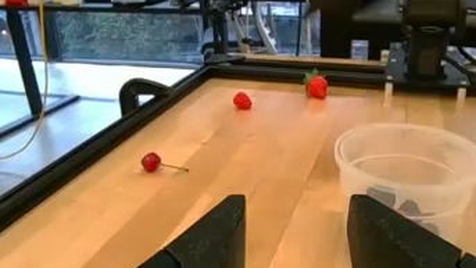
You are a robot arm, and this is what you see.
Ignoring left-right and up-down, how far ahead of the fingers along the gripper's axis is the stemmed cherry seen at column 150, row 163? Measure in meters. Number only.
0.350
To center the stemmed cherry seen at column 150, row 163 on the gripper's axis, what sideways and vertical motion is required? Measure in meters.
left: 0.129, down: 0.134
